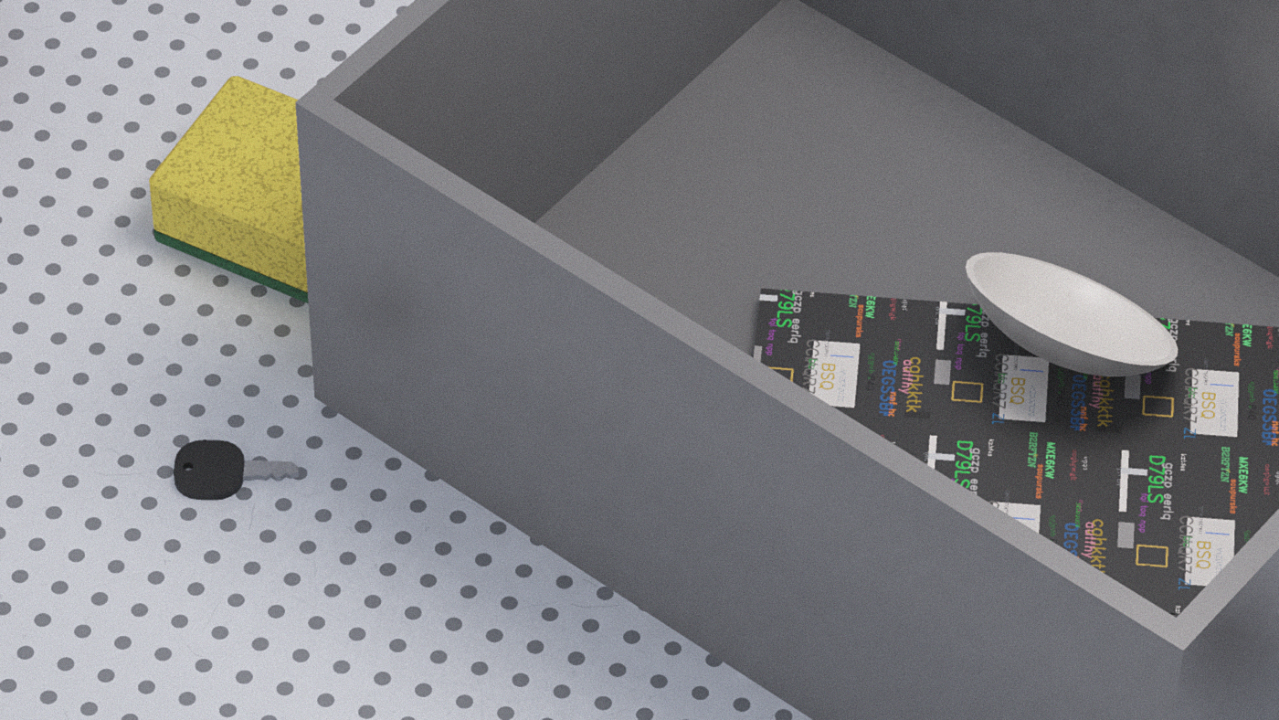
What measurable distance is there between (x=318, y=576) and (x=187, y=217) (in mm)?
174

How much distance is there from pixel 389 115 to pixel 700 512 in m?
0.20

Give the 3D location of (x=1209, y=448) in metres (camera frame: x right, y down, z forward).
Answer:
(0.221, 0.034, 2.037)

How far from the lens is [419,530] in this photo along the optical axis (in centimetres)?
202.4

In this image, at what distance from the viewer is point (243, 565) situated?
201.3 cm

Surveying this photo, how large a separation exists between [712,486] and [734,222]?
23.6 centimetres

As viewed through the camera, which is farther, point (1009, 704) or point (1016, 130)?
point (1016, 130)

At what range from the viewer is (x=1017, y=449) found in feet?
6.68

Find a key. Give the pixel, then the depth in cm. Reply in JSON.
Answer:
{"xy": [222, 470], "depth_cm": 203.8}

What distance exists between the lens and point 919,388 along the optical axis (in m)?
2.06

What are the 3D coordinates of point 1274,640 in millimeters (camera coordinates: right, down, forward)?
(224, 99, 1854)

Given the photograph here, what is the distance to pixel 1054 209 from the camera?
2.13 meters

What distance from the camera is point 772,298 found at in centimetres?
208.6

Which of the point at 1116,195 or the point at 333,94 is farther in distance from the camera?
the point at 1116,195

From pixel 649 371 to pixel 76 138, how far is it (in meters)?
0.37

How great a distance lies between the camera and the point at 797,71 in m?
2.18

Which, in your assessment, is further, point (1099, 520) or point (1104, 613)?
point (1099, 520)

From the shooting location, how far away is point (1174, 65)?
2067 millimetres
